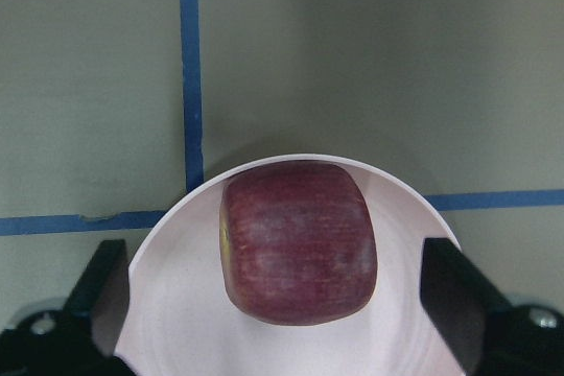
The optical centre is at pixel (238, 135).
How is the apple positioned relative to the gripper's fingertips? Answer with x, y, z in cm, where the camera axes are x forward, y left, z up.
Answer:
(4.1, -1.3, -0.7)
